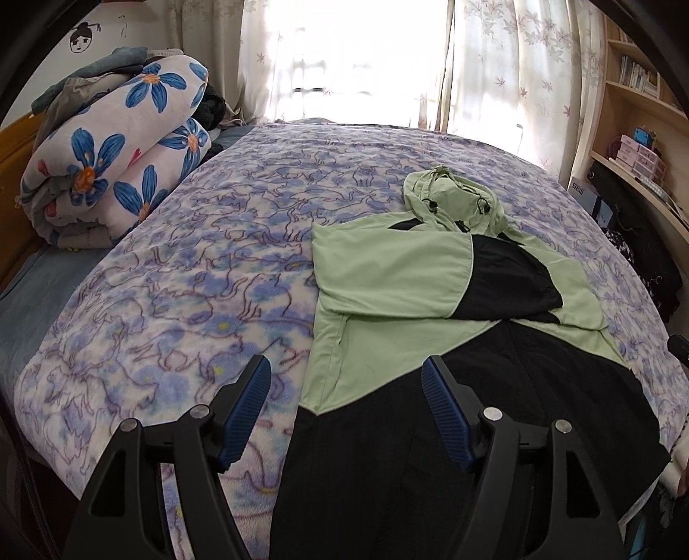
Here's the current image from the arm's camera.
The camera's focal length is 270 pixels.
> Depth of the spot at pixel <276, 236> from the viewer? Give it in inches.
Its depth is about 18.5 inches.
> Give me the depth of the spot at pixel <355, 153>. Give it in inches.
The camera is 30.6 inches from the spot at pixel <355, 153>.
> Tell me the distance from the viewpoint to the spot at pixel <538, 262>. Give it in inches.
Estimated at 16.4 inches.
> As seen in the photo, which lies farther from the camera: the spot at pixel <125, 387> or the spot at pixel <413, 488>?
The spot at pixel <125, 387> sits farther back.
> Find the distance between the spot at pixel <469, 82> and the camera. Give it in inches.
I'd say 35.4 inches.
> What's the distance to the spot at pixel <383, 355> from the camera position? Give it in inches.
Its depth is about 11.3 inches.
